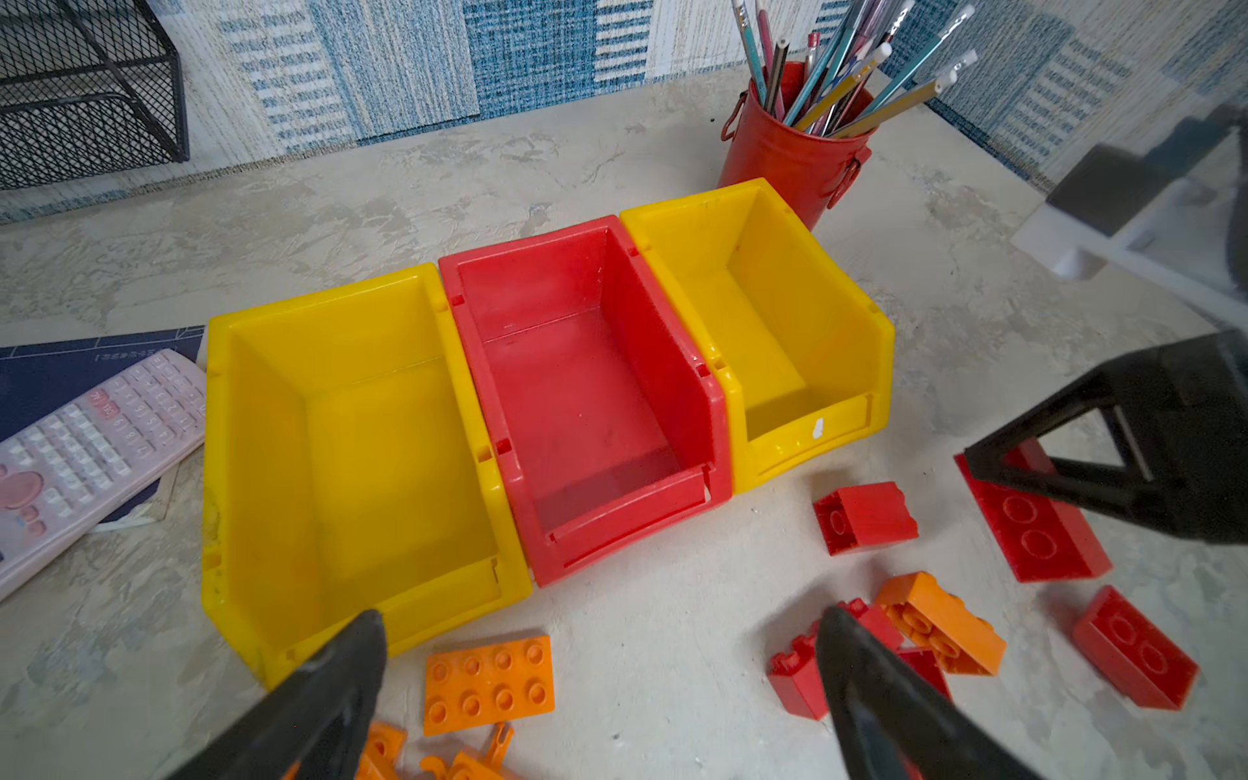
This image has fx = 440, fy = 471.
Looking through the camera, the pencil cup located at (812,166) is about 31 cm away.
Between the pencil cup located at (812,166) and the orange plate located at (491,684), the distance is 36 cm.
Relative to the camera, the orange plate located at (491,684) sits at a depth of 22 cm.
